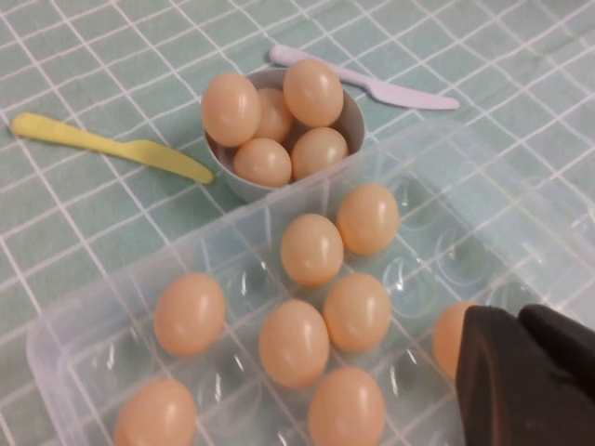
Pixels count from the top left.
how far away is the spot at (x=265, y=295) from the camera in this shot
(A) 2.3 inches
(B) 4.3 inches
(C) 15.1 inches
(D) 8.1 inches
(C)
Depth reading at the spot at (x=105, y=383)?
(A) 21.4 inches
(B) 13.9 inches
(B)
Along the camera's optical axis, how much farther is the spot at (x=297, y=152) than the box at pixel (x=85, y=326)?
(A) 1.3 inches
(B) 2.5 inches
(B)
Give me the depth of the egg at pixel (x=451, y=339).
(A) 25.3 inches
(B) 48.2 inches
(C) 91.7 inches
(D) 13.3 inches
(D)
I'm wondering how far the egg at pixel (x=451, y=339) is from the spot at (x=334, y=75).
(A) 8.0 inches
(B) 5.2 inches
(A)
